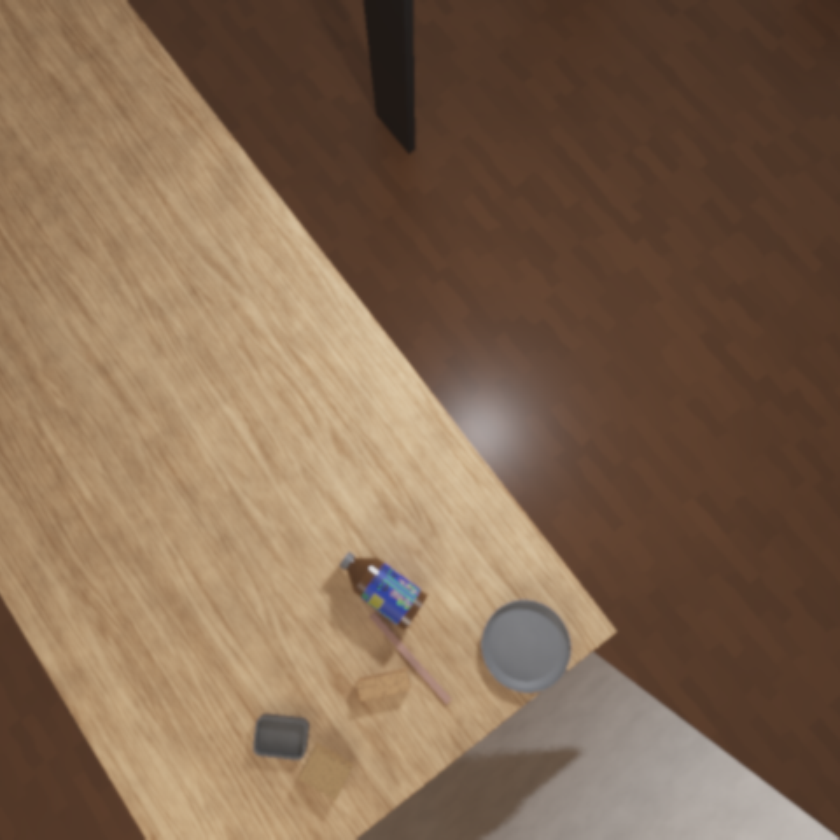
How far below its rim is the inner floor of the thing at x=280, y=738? 1 cm.
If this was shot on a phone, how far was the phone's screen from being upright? 81 deg.
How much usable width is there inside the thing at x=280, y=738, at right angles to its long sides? 5 cm.
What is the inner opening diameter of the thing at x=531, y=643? 14 cm.
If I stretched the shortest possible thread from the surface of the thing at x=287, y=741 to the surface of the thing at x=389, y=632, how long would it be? 19 cm.
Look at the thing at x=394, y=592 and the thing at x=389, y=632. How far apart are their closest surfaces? 2 cm.
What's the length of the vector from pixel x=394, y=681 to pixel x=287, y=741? 20 cm.
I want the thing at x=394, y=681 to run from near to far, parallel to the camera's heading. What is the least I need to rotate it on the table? 78 deg.
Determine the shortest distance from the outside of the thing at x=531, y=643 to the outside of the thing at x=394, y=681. 13 cm.
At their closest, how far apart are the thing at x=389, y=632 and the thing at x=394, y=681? 1 cm.
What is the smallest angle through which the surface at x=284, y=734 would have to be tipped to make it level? 0 deg.
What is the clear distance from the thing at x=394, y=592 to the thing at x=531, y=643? 11 cm.
